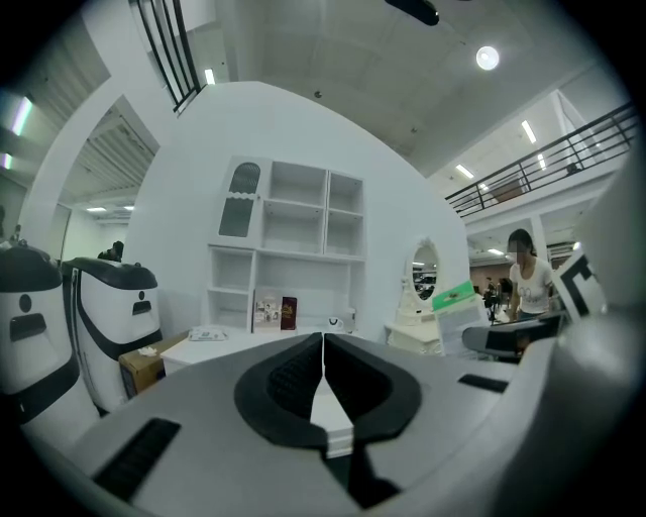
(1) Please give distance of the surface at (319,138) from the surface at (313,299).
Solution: 156.9cm
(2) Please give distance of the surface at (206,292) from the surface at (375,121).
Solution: 640.2cm
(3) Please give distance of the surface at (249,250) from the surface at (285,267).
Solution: 33.0cm
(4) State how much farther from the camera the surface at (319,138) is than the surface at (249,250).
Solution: 49.3cm, approximately.
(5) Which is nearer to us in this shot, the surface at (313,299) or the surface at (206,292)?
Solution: The surface at (206,292) is nearer.
